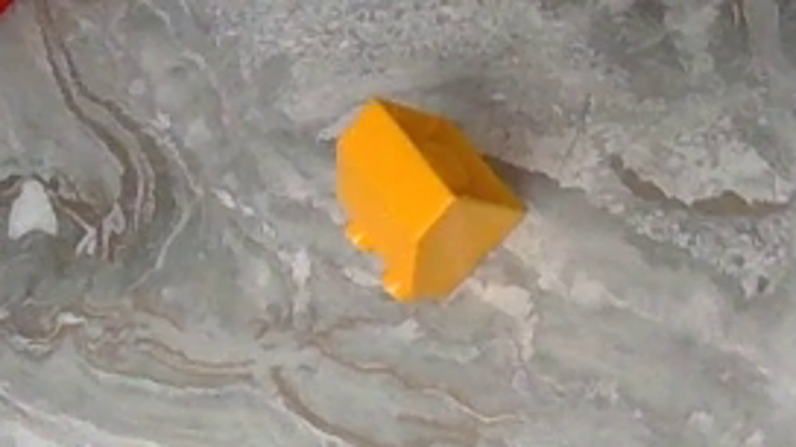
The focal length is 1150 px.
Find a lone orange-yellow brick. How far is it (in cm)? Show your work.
Pixel: (425, 197)
Endpoints: (346, 123), (475, 267)
Size in the image = sqrt((475 - 346)^2 + (267 - 123)^2) = 193 px
Physical size ≈ 4.3 cm
Distance from the camera = focal length * physical size / size in the image = 1150 * 4.3 / 193 = 25.6 cm
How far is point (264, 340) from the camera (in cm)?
29.2
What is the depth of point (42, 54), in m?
0.349
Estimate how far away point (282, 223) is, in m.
0.294
